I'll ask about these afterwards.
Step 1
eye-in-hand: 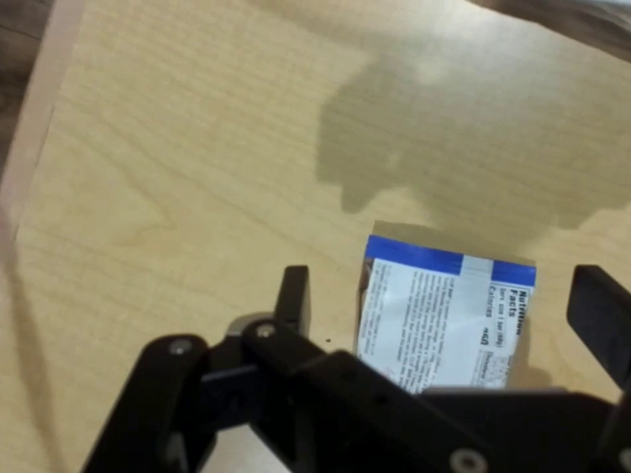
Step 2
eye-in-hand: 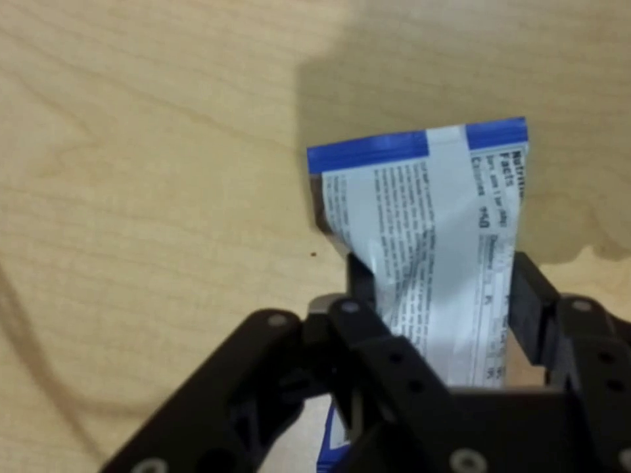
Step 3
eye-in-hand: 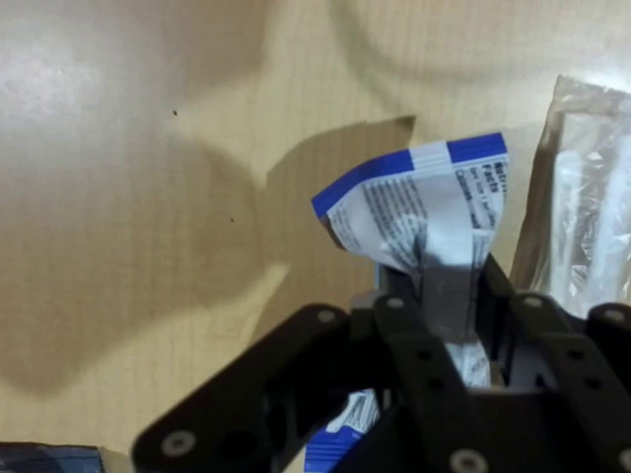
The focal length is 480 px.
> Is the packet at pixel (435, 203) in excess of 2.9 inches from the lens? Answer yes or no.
Yes
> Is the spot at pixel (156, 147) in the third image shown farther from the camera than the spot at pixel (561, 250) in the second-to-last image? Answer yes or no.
Yes
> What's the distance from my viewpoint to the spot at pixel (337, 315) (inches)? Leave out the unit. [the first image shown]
8.7
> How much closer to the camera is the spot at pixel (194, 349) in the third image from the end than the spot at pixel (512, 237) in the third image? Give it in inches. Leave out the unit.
4.5
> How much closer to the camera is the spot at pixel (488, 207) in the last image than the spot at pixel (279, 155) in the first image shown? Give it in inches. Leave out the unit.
2.9
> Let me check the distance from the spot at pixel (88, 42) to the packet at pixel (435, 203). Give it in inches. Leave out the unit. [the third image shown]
6.4
